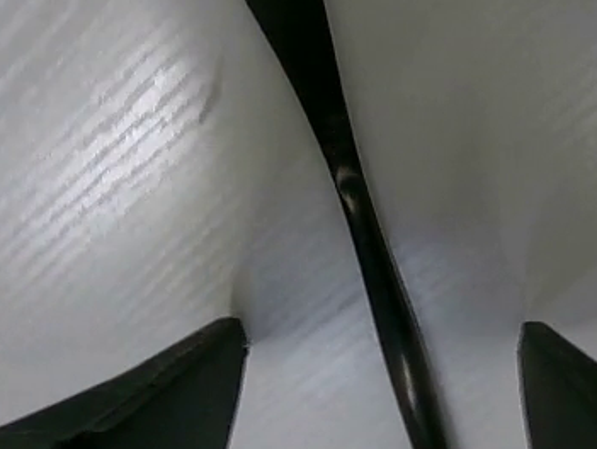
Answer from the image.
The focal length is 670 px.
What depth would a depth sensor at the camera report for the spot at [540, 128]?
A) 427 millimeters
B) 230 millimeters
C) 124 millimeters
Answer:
C) 124 millimeters
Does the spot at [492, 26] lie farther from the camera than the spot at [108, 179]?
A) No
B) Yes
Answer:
A) No
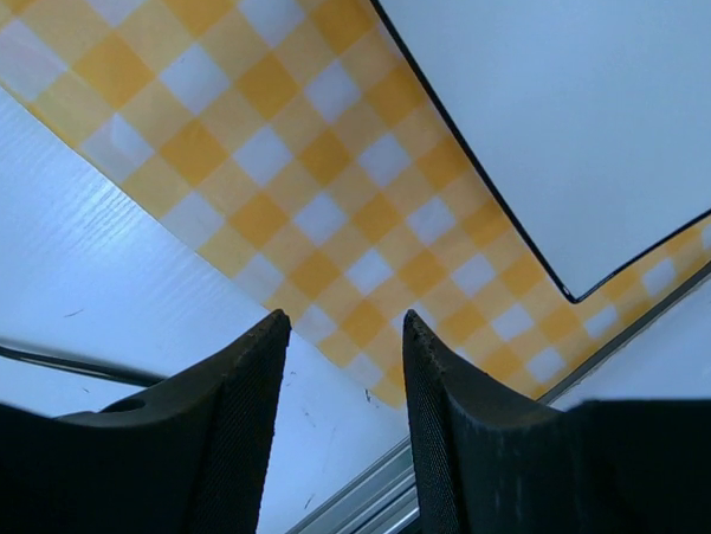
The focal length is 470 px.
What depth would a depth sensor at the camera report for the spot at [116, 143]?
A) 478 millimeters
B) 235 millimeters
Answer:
B) 235 millimeters
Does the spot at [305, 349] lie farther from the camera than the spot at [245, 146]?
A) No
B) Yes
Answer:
B) Yes
